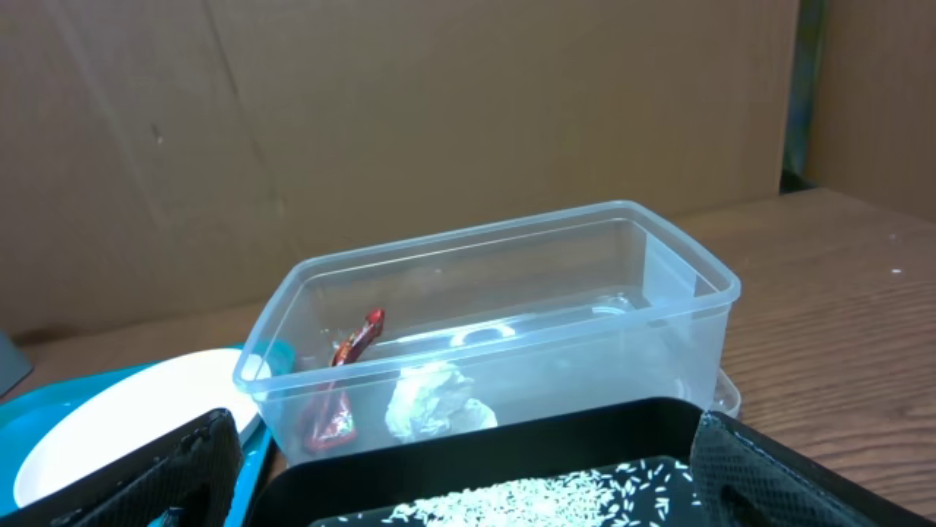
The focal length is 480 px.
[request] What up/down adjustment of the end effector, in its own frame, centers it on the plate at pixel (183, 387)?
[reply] down: 223 millimetres
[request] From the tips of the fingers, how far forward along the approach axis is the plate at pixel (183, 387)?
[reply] roughly 284 millimetres
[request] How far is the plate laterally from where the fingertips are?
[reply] left: 268 millimetres
